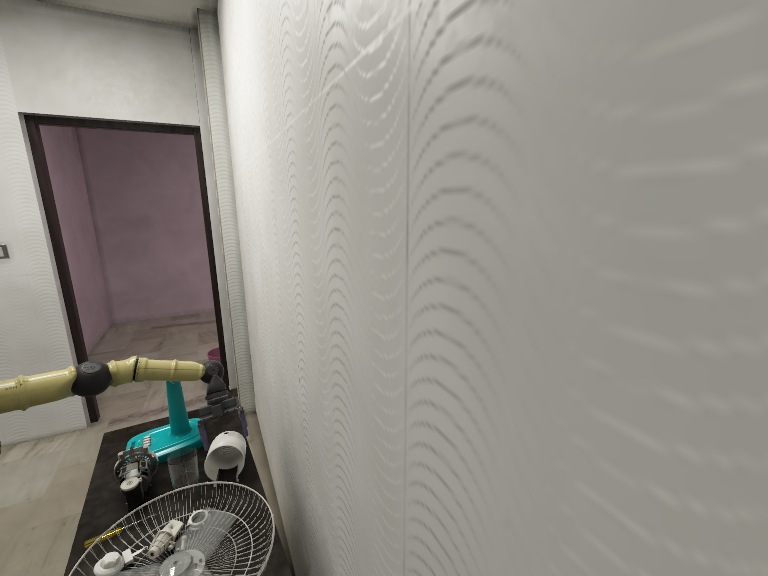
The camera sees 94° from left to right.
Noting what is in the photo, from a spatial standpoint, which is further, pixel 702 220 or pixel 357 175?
pixel 357 175

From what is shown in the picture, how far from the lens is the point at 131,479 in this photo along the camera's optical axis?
996 millimetres

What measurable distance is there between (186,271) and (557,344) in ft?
18.727

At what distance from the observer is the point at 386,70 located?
36.7cm

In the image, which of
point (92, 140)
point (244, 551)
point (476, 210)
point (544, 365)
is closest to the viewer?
point (544, 365)

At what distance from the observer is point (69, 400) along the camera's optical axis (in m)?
2.504

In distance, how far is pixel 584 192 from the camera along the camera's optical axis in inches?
7.44

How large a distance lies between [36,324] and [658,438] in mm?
3234

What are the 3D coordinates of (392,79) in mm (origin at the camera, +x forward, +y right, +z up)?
(358, 8, 207)

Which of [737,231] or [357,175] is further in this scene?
[357,175]

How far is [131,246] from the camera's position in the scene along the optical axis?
477.4 cm

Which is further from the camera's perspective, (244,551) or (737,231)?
(244,551)

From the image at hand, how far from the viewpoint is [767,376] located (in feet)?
0.435

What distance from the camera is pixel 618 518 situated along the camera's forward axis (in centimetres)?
19.1

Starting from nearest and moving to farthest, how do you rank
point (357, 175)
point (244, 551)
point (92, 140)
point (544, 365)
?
point (544, 365) → point (357, 175) → point (244, 551) → point (92, 140)

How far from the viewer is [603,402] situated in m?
0.192

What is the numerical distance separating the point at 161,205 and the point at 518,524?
5653mm

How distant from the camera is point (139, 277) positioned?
488.5 centimetres

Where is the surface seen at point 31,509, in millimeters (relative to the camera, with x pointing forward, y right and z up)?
(1906, -1868, -1174)

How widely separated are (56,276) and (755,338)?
10.508 feet

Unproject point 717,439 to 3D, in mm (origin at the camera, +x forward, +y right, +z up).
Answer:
(148, 137, -62)

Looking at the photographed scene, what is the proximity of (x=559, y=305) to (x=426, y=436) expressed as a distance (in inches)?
8.79

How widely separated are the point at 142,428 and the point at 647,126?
1686 mm
